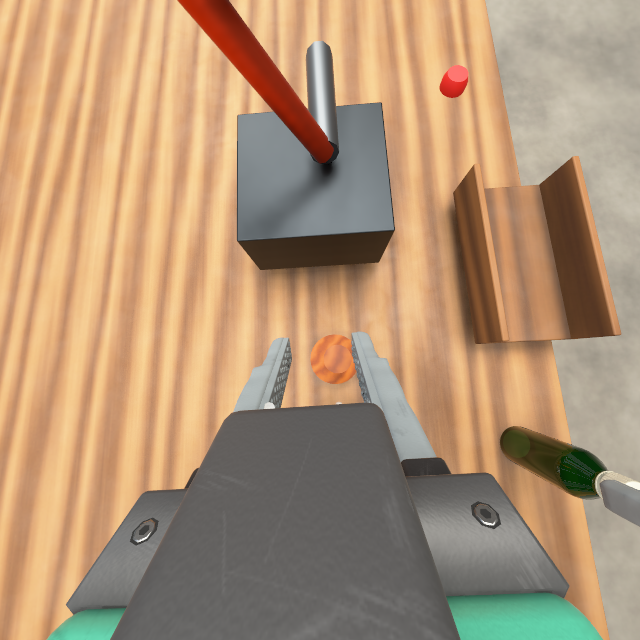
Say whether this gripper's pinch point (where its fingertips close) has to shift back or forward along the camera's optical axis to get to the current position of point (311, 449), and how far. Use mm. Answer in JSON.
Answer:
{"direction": "back", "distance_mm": 129}

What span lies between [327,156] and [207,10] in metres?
0.130

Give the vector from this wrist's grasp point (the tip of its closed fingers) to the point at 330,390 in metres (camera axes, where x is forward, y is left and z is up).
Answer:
(0.177, -0.014, -0.080)

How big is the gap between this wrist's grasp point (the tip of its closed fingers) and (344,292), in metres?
0.209

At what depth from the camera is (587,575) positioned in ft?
0.979

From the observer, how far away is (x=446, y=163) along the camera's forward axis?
0.390 meters

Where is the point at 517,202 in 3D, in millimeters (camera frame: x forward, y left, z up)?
(349, -277, 165)

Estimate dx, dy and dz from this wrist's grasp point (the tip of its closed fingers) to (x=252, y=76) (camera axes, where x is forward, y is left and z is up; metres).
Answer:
(0.007, 0.048, 0.189)

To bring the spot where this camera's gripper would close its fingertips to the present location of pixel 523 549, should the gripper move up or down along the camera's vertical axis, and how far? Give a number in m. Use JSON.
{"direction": "down", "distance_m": 0.021}

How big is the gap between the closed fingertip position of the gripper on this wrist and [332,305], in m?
0.200

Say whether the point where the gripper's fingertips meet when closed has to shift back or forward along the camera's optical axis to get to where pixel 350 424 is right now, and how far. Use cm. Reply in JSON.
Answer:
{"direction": "back", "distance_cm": 12.5}

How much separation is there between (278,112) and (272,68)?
0.027 meters

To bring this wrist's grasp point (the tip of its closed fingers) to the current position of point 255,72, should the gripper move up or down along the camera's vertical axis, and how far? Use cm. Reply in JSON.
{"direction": "up", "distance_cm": 19.0}

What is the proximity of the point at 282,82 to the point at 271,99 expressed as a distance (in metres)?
0.013

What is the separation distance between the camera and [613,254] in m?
1.156

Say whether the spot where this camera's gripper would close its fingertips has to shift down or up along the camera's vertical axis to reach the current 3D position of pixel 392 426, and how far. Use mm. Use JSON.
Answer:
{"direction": "down", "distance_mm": 18}

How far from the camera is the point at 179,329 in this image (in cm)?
36.8

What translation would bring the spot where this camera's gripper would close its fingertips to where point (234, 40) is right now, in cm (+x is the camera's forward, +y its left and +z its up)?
(-1.2, 5.4, 19.3)

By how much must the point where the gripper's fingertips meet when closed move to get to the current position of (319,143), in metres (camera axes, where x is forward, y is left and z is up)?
(0.066, 0.001, 0.184)

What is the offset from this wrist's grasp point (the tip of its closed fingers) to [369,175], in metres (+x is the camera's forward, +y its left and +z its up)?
(0.104, -0.053, 0.176)
